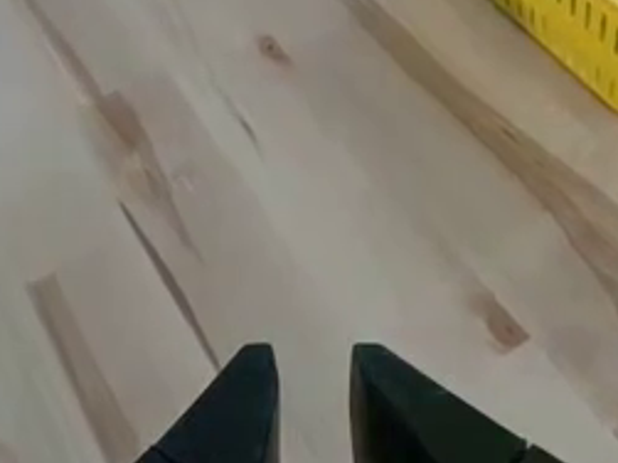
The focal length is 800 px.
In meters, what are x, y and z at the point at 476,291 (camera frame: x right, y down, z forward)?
(0.053, 0.019, 0.260)

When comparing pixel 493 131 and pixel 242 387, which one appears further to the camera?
pixel 493 131

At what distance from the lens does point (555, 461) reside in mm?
76

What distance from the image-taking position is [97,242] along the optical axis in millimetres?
286

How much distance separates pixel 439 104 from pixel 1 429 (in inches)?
7.54

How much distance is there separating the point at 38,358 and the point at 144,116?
10.5 cm

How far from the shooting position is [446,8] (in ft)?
1.07

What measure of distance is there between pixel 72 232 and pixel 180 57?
8.9cm

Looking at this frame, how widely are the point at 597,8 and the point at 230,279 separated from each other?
0.479 ft

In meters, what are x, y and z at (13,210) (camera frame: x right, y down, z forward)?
(-0.113, -0.008, 0.297)

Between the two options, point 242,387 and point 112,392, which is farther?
point 112,392

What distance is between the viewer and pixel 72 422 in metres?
0.25

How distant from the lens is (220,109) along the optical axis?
0.31m

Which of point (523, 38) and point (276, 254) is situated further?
point (523, 38)

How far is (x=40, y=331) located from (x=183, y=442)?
211 mm

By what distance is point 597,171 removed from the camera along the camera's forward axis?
0.917ft

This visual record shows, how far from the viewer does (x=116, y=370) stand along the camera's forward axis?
258mm

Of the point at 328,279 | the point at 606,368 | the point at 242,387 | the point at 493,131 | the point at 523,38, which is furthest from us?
the point at 523,38

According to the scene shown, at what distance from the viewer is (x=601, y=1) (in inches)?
9.98

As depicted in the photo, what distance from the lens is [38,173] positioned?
12.04 inches

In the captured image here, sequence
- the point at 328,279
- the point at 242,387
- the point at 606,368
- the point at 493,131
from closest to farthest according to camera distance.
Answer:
the point at 242,387, the point at 606,368, the point at 328,279, the point at 493,131

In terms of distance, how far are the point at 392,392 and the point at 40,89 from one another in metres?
0.28

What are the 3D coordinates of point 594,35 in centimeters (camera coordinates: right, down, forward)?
(9.3, -6.4, 27.1)
